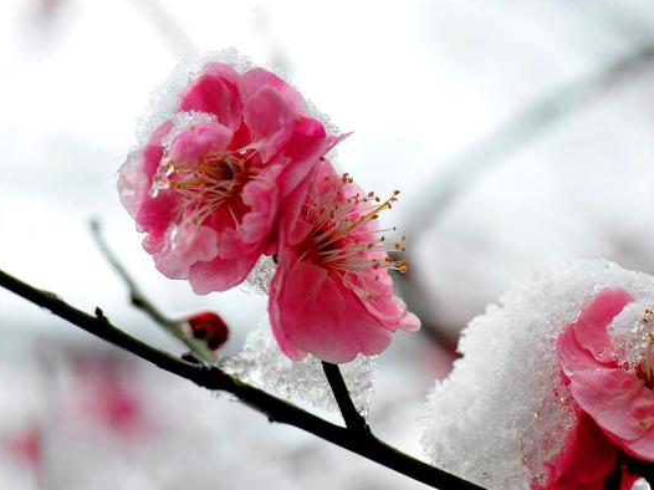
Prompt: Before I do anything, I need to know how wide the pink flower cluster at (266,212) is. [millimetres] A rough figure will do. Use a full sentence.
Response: Side to side, the width of the pink flower cluster at (266,212) is about 23 millimetres.

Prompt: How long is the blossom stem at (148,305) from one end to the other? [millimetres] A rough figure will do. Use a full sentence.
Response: The overall length of the blossom stem at (148,305) works out to 23 millimetres.

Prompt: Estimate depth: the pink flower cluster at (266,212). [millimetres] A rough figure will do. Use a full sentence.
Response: As far as I can tell, the pink flower cluster at (266,212) is 141 millimetres from the camera.

